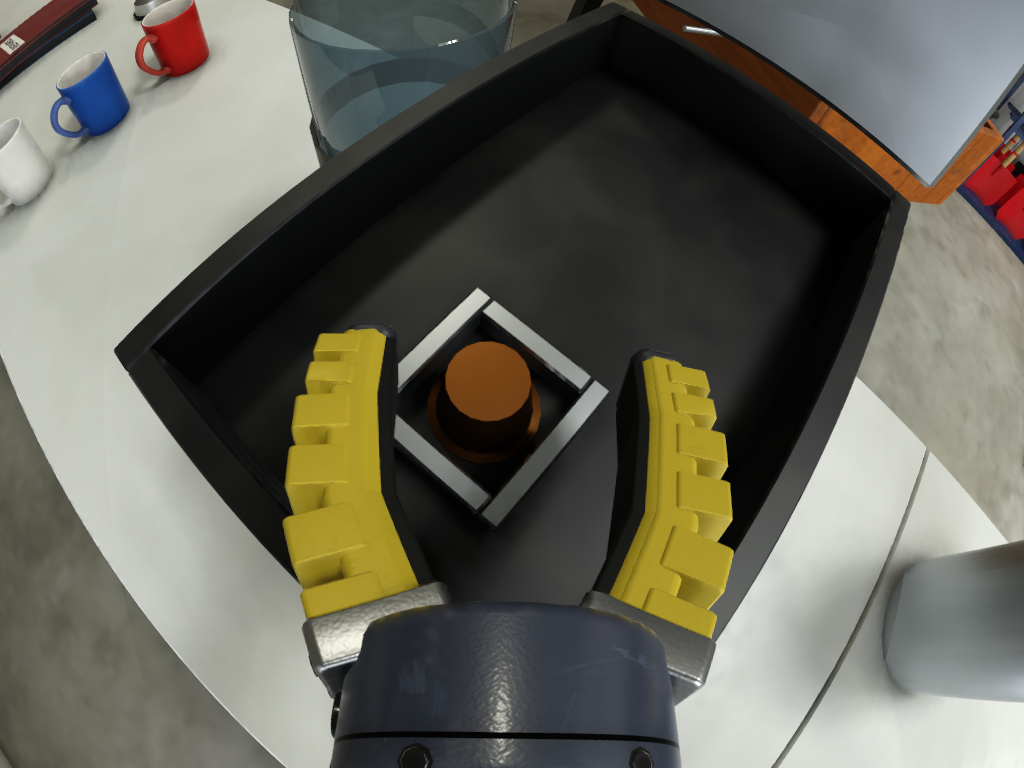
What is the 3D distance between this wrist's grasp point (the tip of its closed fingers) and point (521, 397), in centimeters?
3.4

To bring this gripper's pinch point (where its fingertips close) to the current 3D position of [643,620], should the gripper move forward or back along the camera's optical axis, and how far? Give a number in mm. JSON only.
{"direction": "back", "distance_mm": 53}

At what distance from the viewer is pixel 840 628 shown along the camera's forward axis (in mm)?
362

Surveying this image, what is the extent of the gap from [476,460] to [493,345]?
0.132 feet

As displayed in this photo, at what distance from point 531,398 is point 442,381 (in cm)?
3.0

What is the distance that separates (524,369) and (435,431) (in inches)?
1.58

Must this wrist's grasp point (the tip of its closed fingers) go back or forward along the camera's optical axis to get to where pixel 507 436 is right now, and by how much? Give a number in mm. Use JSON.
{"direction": "forward", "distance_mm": 44}

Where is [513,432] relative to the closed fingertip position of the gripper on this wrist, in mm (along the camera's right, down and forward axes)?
(1, 11, 44)

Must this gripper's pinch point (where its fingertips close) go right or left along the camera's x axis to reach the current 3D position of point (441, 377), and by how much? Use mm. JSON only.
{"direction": "left", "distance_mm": 25}

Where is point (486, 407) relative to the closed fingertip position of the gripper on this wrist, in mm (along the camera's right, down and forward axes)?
(-8, 2, 32)

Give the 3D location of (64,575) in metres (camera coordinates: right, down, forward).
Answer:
(-1.314, 0.563, 1.053)

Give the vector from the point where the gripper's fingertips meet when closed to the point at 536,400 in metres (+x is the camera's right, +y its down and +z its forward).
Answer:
(0.009, 0.001, 0.061)

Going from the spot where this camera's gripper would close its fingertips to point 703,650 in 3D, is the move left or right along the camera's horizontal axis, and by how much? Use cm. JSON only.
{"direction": "right", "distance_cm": 2.8}

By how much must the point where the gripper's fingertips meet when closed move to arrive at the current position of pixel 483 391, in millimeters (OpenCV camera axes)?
(-8, -3, 33)

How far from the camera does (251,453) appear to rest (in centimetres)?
16.1

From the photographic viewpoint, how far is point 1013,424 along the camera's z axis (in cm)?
157.1

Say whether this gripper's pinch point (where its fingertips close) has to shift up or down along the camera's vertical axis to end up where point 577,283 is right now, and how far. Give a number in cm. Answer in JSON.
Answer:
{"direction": "up", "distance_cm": 4.5}

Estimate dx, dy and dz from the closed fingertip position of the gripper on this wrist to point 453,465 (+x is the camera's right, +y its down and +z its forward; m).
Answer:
(-0.018, 0.021, 0.040)

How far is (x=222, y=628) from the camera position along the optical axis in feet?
1.055

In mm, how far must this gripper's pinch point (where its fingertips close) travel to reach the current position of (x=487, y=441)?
46
